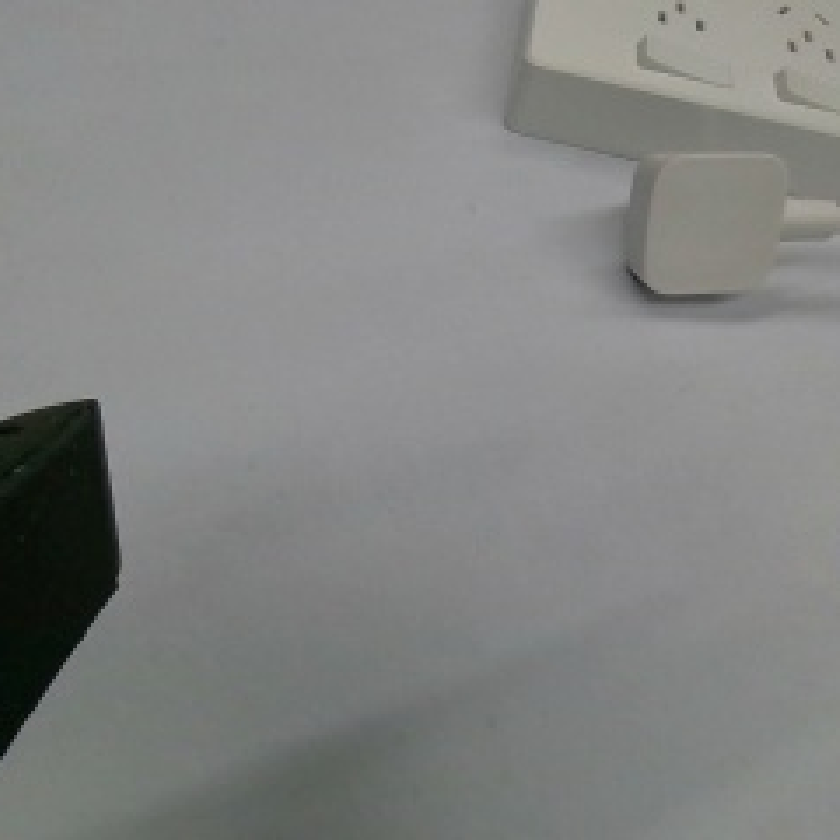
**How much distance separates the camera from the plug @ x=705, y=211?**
19.3 centimetres

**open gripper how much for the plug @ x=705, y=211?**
3.9 centimetres

